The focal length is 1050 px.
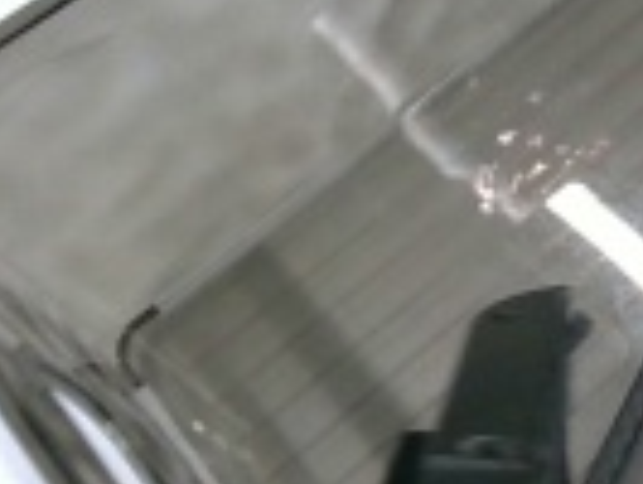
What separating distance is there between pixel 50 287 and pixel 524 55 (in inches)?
4.40

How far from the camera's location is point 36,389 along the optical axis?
0.541 ft

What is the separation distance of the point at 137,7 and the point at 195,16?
12 millimetres

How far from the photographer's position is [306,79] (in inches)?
8.81

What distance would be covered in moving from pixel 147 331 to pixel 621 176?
106 millimetres

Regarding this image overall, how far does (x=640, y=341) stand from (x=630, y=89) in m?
0.06

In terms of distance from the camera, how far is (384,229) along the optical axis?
233 millimetres

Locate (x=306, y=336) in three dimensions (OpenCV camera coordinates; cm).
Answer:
(-0.2, 2.0, 22.7)

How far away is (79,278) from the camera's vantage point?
0.733ft

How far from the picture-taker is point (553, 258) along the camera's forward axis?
215 mm

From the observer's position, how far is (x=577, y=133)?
227 mm

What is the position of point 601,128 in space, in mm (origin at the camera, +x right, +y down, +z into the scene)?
(61, -25, 226)

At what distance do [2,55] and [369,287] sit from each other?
0.08m

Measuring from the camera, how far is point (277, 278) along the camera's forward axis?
0.24 metres

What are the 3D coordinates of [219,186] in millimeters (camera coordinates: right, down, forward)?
(-19, -11, 229)

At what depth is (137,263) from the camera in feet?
0.75

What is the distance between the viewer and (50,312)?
22.0 cm
